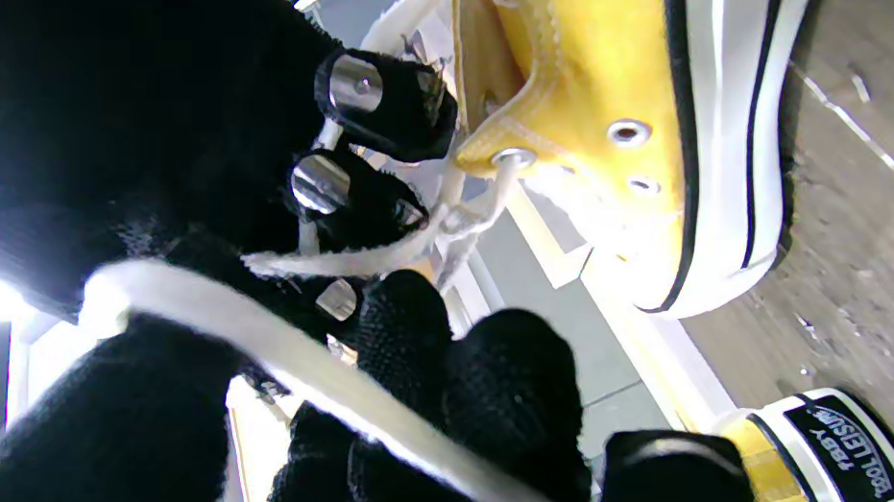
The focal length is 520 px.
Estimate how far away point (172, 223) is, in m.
0.135
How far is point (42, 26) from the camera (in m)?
0.114
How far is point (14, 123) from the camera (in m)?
0.114
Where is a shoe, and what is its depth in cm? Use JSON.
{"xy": [623, 44], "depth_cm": 9.3}
